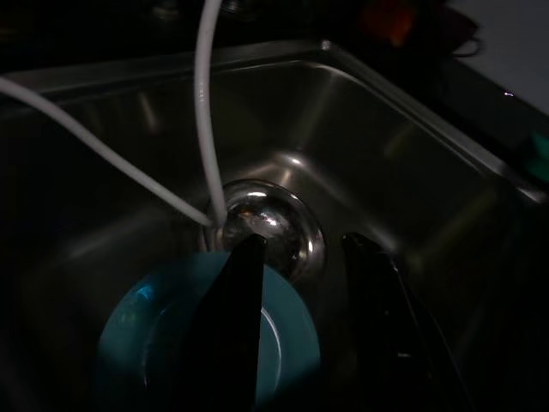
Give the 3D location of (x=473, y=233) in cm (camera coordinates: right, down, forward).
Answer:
(24.0, 3.6, 43.0)

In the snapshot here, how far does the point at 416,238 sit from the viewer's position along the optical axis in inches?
19.94

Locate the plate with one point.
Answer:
(167,330)

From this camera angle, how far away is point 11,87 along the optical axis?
231 mm

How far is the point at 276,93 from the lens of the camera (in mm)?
439

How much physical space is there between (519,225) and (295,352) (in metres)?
0.281

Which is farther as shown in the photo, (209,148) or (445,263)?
(445,263)

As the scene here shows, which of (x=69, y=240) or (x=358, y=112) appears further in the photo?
(x=358, y=112)

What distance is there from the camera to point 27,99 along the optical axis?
0.234 m

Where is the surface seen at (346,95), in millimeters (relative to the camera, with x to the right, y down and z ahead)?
(92, -149, 479)

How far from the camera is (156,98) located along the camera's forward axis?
0.320m

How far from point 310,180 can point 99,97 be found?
1.082 ft

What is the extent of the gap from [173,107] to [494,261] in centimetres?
36.9

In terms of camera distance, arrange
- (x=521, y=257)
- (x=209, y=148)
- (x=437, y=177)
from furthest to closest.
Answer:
1. (x=437, y=177)
2. (x=521, y=257)
3. (x=209, y=148)

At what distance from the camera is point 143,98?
0.311 m

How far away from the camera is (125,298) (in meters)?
0.306

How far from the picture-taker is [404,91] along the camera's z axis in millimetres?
468

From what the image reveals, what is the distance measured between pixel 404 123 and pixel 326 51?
0.455 ft
